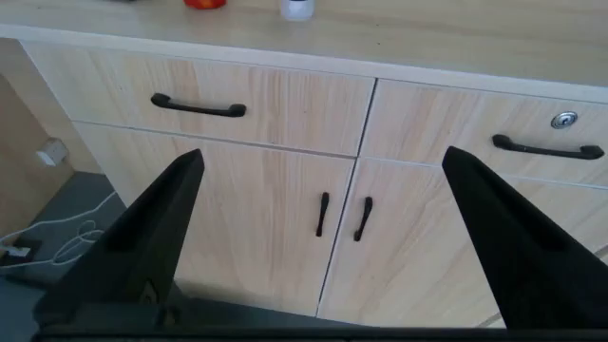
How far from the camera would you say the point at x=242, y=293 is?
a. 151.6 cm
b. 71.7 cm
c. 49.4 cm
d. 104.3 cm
d. 104.3 cm
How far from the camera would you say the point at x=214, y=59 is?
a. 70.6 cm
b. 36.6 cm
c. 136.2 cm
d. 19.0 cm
b. 36.6 cm
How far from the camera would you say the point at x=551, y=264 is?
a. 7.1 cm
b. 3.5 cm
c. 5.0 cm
a. 7.1 cm
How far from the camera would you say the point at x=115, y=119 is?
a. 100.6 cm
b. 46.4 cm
b. 46.4 cm
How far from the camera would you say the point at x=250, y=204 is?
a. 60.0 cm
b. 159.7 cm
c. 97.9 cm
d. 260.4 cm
a. 60.0 cm
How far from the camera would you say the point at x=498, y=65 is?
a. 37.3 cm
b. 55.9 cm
a. 37.3 cm
